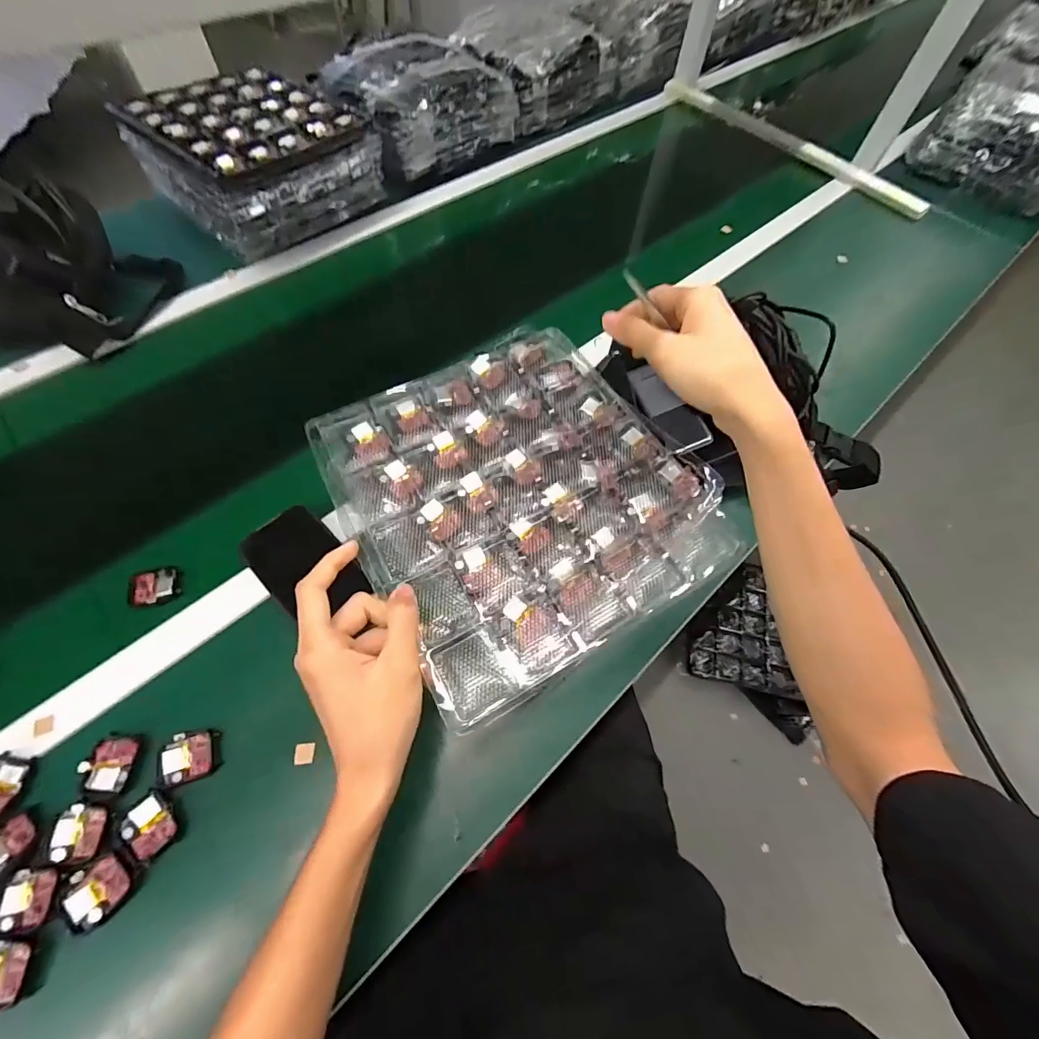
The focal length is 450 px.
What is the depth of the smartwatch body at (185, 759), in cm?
37.4
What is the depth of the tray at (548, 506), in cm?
40.3
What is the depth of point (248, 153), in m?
0.64
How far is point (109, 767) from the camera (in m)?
0.36
